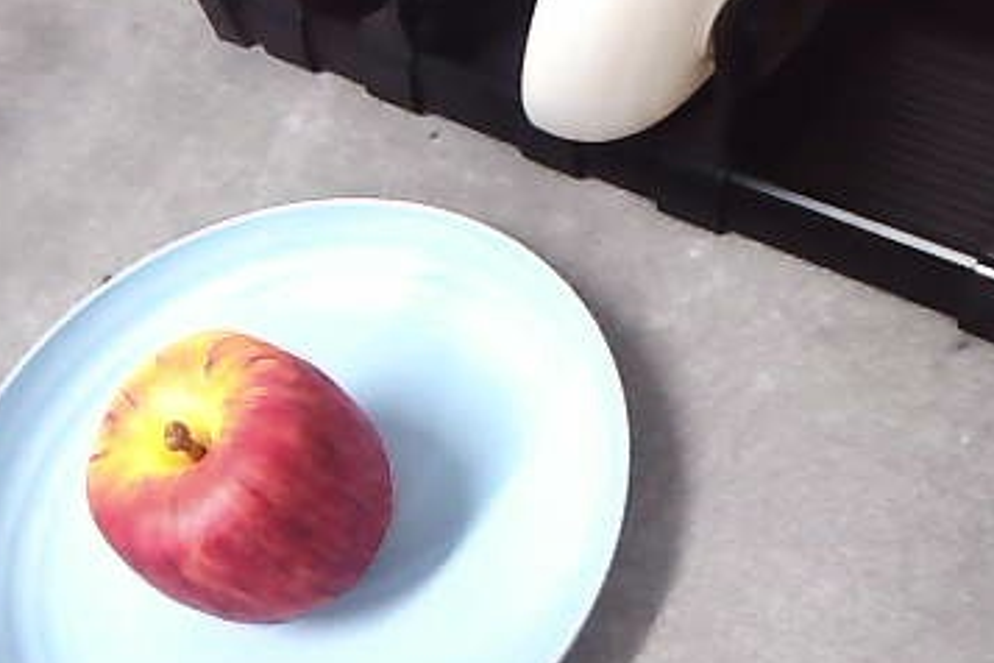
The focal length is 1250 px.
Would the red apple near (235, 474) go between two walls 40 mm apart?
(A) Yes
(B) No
B
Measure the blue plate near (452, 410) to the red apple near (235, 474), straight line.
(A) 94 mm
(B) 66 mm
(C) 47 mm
A
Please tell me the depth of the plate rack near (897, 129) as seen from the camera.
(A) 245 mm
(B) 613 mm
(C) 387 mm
C
